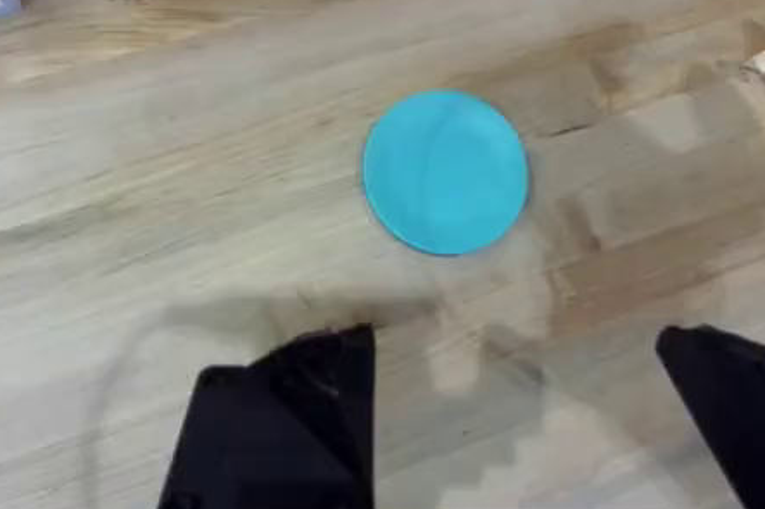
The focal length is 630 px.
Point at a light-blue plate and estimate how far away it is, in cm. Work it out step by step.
Pixel: (446, 169)
Opposite edges: (363, 172), (527, 172)
Apparent size = 527 - 363 = 164 px
True size ≈ 11.4 cm
Depth = focal length × true size / apparent size = 630 × 11.4 / 164 = 43.8 cm
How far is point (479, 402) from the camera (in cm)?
42.2
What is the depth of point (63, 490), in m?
0.38
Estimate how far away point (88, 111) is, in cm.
41.1
